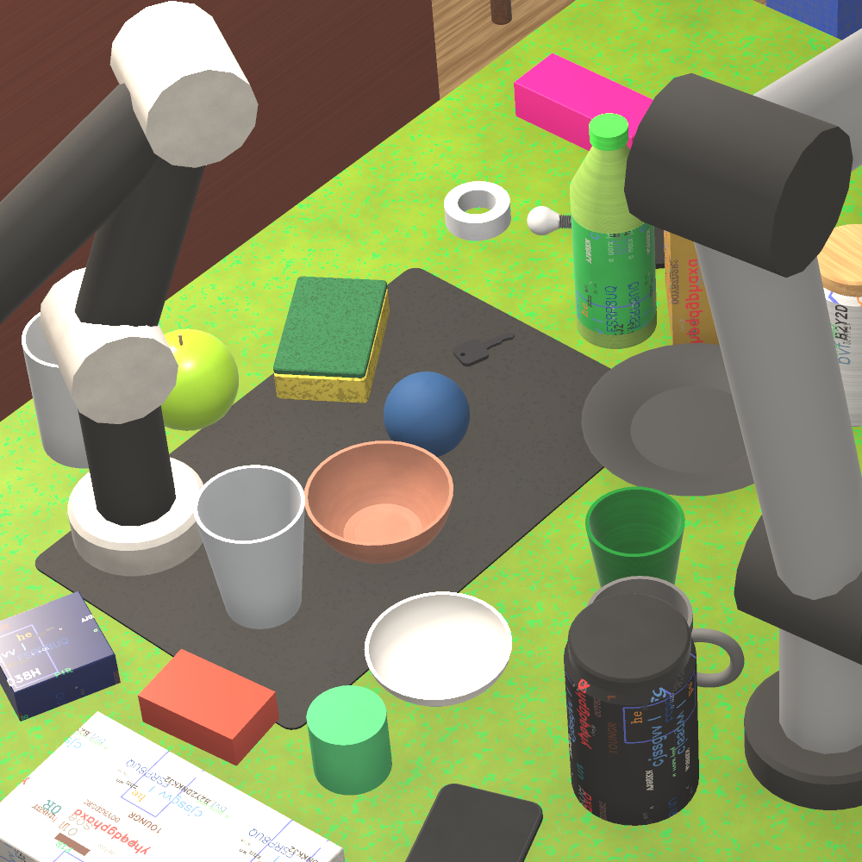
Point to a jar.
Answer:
(632, 709)

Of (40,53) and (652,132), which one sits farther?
(40,53)

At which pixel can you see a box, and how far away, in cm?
(53,656), 245.4 cm

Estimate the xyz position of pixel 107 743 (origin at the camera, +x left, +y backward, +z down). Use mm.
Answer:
(228, -2385, 220)

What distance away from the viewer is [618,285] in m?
2.656

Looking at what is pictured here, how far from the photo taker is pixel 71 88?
3031 mm

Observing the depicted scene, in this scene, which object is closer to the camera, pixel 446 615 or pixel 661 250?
pixel 446 615

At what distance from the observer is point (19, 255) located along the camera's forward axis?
2.356m

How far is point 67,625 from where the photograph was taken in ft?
8.124

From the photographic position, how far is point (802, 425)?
205.7 cm

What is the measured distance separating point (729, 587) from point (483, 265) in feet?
1.383

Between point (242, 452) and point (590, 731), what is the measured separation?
18.79 inches

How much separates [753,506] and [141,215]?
1.745 ft

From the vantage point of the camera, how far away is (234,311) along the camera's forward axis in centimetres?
276.7

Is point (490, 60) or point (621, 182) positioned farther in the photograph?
point (490, 60)

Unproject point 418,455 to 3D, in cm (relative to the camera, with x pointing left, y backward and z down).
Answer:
(0.9, -256.5, 1.9)

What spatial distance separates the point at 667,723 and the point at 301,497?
0.344 m

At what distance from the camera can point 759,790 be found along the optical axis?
235.6cm

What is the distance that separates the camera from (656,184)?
1.892 meters
